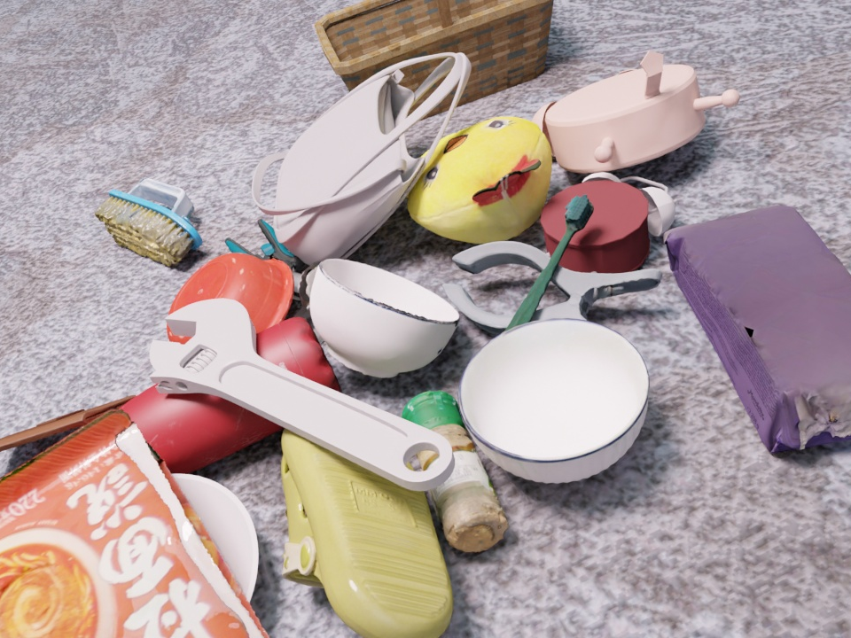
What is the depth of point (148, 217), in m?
0.820
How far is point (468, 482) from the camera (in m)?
0.510
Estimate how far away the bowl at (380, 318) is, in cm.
61.8
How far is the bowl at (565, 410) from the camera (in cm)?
52.6
